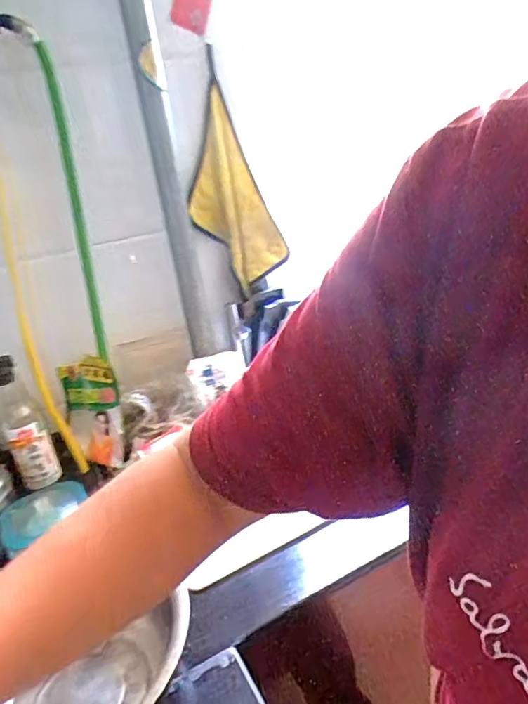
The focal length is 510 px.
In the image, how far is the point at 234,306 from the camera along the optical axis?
106.2cm

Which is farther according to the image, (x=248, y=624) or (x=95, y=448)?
(x=95, y=448)

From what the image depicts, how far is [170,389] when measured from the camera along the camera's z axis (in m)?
1.06

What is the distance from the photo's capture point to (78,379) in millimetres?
994

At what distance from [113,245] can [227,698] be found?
786 millimetres

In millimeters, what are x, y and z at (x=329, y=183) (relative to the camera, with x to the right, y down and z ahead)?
(139, -357, 1072)

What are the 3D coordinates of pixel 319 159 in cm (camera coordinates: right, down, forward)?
(11.2, -39.2, 103.0)

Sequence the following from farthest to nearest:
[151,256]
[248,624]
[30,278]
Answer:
1. [151,256]
2. [30,278]
3. [248,624]

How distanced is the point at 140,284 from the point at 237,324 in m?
0.25

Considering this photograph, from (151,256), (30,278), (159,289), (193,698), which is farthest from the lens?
(159,289)

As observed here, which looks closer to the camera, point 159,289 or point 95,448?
point 95,448

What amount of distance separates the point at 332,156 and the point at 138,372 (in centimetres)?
60.7

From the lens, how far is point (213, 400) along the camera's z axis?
1.04 m

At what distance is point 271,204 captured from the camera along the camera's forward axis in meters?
1.02

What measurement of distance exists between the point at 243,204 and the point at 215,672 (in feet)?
2.57

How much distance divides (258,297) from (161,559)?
2.795 ft

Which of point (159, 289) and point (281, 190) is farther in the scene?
point (159, 289)

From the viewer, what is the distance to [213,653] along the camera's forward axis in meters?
0.61

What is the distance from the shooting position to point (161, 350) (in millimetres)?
1066

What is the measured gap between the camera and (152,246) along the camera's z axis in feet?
3.46

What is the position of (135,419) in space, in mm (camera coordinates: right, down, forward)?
(-248, 129, 971)

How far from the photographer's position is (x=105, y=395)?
0.95 meters

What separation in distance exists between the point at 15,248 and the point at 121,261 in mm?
205
